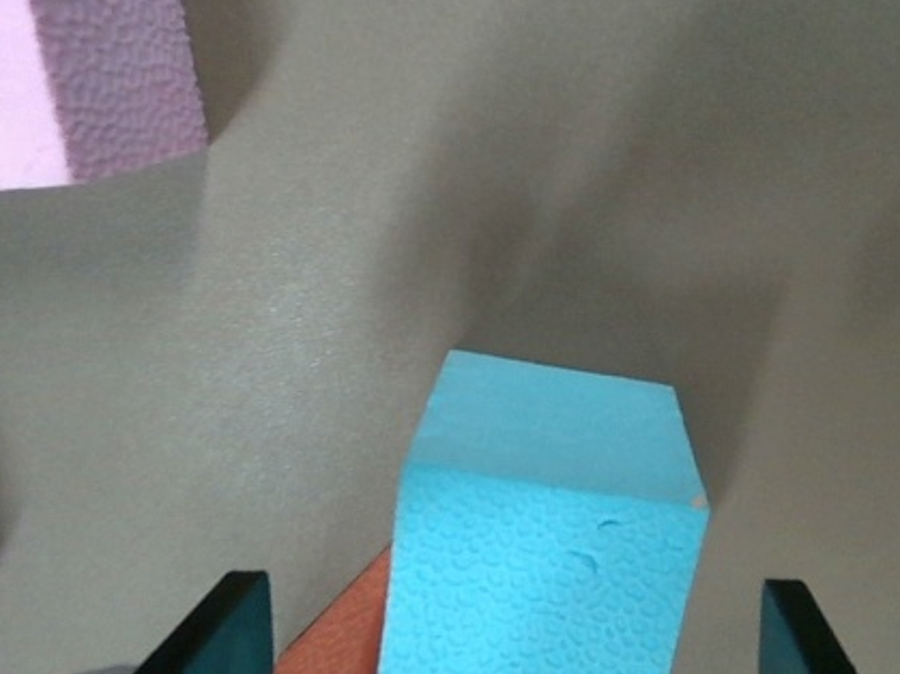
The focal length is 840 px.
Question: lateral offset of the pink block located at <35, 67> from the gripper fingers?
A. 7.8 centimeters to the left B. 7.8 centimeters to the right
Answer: A

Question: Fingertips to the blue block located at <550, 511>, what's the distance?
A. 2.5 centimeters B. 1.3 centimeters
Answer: A

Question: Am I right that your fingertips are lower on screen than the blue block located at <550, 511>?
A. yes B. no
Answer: A

